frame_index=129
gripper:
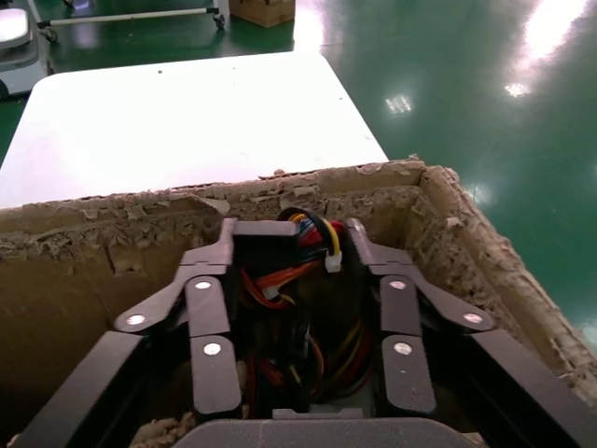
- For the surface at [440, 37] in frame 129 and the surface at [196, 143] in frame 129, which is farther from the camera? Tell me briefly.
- I'd go with the surface at [440, 37] in frame 129.
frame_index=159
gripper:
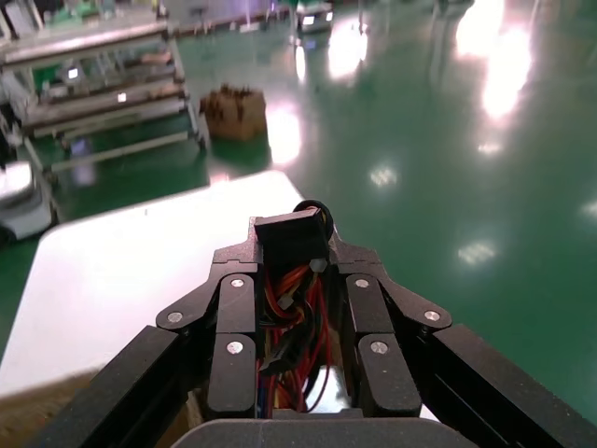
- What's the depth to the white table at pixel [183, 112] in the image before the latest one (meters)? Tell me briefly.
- Somewhere near 0.68 m.
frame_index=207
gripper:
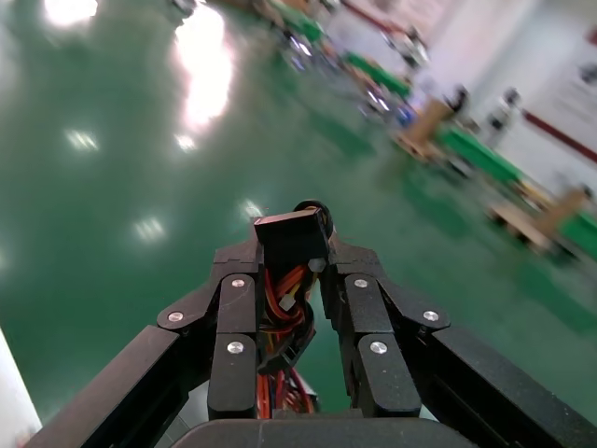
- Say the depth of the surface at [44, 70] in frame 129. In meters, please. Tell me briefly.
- 2.01 m, roughly.
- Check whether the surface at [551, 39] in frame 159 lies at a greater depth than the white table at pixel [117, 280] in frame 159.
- yes
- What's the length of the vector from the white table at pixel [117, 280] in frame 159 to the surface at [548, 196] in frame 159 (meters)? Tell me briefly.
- Estimated: 2.00 m.
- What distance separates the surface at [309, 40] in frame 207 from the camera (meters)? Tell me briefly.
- Roughly 7.88 m.
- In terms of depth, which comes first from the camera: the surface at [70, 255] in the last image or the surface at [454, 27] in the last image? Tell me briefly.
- It looks like the surface at [70, 255] in the last image is nearer.
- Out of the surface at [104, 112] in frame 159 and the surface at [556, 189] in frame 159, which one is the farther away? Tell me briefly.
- The surface at [104, 112] in frame 159.
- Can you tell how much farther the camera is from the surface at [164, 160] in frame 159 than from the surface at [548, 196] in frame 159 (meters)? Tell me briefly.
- 0.76 m.
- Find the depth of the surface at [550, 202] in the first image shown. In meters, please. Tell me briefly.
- I'd estimate 1.63 m.
